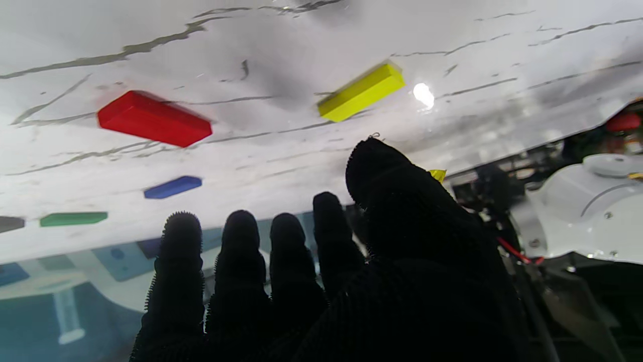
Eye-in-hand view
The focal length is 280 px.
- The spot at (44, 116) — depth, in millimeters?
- 101 millimetres
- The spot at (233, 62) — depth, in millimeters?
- 101 millimetres
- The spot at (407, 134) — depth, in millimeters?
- 266 millimetres
